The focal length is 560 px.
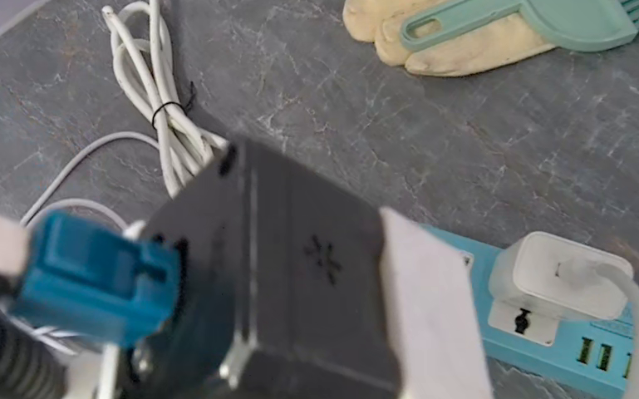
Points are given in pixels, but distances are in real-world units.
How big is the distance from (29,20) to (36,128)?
9.7 centimetres

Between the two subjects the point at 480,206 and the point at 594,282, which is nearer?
the point at 594,282

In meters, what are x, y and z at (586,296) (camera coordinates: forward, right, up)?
(0.248, 0.115, -0.040)

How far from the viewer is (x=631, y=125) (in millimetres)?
359

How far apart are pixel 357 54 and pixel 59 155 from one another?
0.223 m

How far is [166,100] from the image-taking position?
0.383 metres

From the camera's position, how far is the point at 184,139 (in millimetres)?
378

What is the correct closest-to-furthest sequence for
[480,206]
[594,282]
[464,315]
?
[464,315] < [594,282] < [480,206]

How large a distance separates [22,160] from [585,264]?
371mm

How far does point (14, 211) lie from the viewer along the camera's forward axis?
387 mm

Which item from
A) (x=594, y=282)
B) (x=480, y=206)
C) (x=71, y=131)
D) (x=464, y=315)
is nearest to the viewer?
(x=464, y=315)

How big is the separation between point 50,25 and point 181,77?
12.8cm

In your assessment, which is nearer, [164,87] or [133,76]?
[164,87]

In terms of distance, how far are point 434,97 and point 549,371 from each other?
6.94 inches

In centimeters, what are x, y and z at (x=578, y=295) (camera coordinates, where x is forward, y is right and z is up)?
(24.8, 11.2, -4.0)

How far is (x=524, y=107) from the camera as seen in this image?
0.373 meters

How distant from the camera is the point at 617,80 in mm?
371

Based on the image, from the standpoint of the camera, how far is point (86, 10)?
45.1cm

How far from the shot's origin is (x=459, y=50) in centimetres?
37.8

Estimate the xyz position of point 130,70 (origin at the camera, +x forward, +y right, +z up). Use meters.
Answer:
(0.416, -0.139, 0.087)

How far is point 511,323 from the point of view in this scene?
292 millimetres

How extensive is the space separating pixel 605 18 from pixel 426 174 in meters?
0.138
